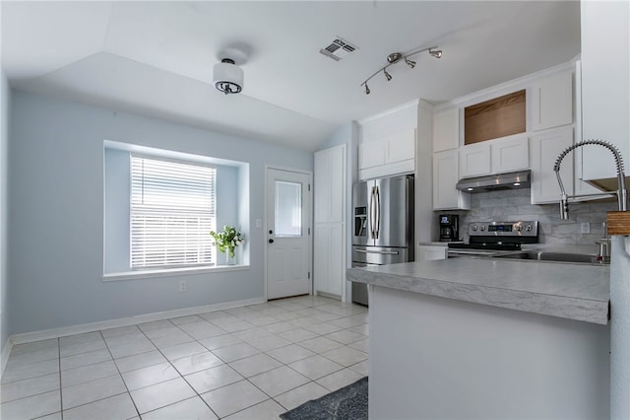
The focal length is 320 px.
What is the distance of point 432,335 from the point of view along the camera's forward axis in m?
1.16

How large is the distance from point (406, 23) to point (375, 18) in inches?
10.1

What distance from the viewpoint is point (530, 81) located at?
3.39 metres

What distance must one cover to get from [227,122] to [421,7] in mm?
2763

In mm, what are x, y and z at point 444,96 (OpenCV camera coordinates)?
(1565, -1374, 3896)

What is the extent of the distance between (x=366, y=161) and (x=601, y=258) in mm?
2971

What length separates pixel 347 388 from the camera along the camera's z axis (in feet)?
7.17

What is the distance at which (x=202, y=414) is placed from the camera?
74.6 inches

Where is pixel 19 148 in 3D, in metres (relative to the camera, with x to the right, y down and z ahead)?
(-2.82, -0.59, 3.07)

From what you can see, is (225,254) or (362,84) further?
(225,254)

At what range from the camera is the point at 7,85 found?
2869mm

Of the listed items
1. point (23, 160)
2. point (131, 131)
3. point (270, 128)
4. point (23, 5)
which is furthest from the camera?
point (270, 128)

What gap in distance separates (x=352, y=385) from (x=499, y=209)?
2.75m

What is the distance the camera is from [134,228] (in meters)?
4.11

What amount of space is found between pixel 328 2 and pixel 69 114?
9.53 ft

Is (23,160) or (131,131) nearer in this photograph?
(23,160)

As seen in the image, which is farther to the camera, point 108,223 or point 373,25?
point 108,223

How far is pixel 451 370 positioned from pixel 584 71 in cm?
128

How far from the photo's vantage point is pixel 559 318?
0.87 meters

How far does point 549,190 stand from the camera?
3.20m

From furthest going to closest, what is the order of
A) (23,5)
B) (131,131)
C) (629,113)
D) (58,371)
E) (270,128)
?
(270,128), (131,131), (58,371), (23,5), (629,113)

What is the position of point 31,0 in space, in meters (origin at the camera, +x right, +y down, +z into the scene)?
(-1.79, -1.32, 2.03)

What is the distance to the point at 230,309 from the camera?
4.39 metres
